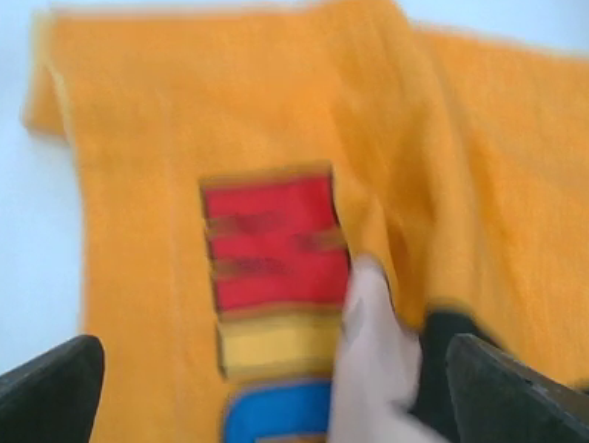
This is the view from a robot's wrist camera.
Prompt: Estimate depth: pixel (389, 214). Tell me briefly.
Response: Along the camera's viewing axis, pixel (389, 214) is 28 centimeters out.

Prompt: Tell me if pixel (130, 37) is farther away than pixel (37, 282). (yes/no)
Response: Yes

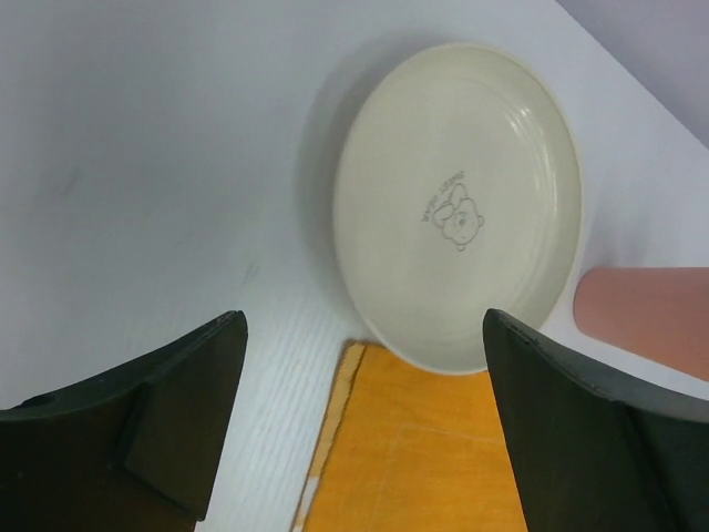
Prompt: Estimate depth: pixel (254, 350). Tell me briefly.
Response: Along the camera's viewing axis, pixel (254, 350) is 23 centimeters out.

Prompt: Tell me if pixel (629, 314) is farther away than pixel (139, 318). (yes/no)
Response: Yes

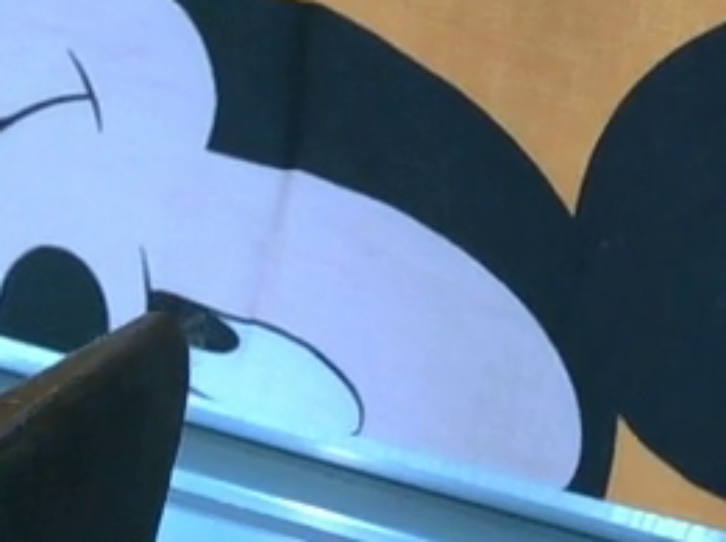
Prompt: Estimate depth: pixel (515, 346). Tell me briefly.
Response: Along the camera's viewing axis, pixel (515, 346) is 33 centimeters out.

Prompt: Tell me if pixel (438, 201) is farther away than pixel (368, 518). (yes/no)
Response: No

